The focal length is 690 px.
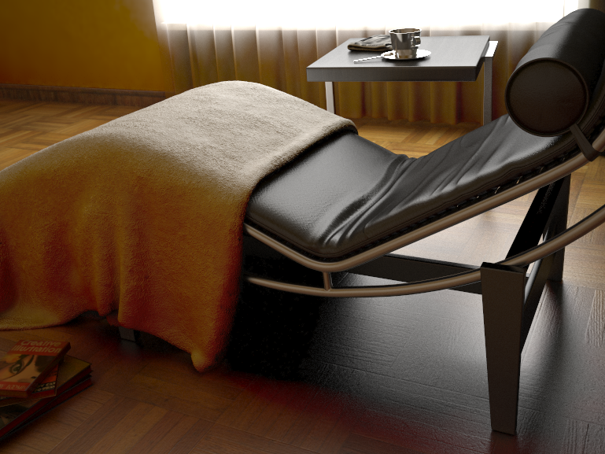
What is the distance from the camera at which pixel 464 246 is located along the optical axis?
2.04 metres

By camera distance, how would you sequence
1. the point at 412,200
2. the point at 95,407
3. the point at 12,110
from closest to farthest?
the point at 412,200, the point at 95,407, the point at 12,110

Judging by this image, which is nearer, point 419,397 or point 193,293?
point 419,397

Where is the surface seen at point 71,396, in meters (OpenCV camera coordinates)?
(-0.49, 0.36, 1.54)

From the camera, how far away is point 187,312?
1.57m

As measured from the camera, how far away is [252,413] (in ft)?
4.73

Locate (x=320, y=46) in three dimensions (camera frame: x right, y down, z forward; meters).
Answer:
(0.08, -0.84, 3.18)

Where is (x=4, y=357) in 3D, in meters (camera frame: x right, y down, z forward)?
(-0.65, 0.28, 1.56)

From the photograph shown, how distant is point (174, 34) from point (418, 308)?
236 cm

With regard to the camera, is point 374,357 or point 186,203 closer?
point 186,203

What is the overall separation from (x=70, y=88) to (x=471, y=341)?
3.30m

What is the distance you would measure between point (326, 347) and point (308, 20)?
1.99 meters

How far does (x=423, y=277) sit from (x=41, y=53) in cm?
335

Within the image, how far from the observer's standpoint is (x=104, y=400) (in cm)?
152

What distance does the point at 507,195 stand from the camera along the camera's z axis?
1.16 meters

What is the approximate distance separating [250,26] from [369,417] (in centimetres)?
241

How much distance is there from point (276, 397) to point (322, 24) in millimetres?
2105

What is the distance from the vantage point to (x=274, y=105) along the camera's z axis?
5.99 ft

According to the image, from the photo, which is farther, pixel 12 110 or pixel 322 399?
pixel 12 110

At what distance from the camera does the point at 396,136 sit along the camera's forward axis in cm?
307

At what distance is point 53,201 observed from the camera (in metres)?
1.66

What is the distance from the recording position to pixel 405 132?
3.11 m

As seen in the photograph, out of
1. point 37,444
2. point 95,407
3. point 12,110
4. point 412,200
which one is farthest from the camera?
point 12,110
